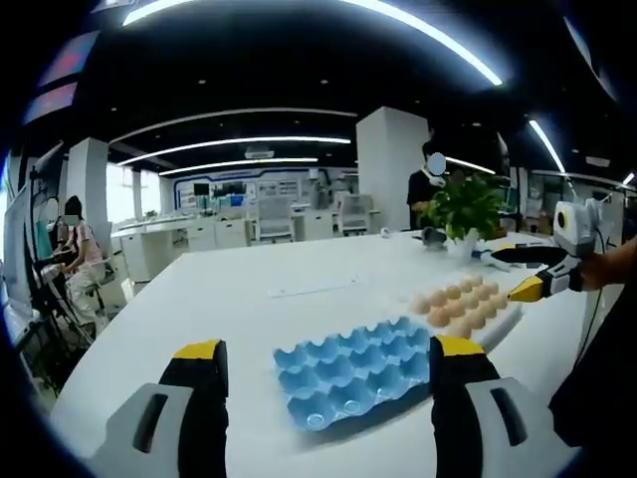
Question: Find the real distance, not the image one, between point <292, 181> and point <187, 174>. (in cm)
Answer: My estimate is 327.8 centimetres.

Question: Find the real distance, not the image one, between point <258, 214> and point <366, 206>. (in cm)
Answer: My estimate is 150.2 centimetres.

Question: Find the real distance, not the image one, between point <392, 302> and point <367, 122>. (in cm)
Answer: My estimate is 381.2 centimetres.

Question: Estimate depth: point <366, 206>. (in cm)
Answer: Somewhere near 296.5 centimetres.

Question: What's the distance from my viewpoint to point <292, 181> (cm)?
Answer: Looks like 562.1 centimetres.

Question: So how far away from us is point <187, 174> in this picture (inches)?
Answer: Somewhere near 202.8 inches.

